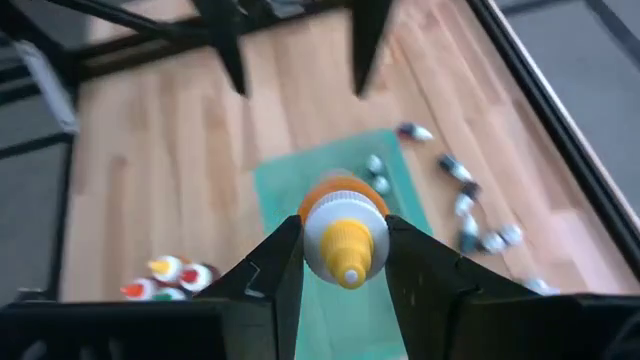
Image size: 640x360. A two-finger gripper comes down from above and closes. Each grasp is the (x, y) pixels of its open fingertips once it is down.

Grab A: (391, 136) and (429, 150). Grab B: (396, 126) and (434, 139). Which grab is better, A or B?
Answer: B

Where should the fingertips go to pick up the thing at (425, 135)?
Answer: [[410, 145], [418, 124]]

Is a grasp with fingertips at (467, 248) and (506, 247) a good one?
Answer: Yes

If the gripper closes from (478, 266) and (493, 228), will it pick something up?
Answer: Yes

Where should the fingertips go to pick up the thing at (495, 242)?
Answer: [[475, 233], [496, 260]]

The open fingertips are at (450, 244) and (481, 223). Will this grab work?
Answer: Yes

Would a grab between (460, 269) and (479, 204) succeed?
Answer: Yes

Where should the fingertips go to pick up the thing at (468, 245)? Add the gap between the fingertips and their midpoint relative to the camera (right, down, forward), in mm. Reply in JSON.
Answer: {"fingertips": [[459, 258], [474, 212]], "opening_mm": 64, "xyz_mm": [188, 72, 410]}

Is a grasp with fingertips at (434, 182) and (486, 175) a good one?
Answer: Yes

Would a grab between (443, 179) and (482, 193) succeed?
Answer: Yes

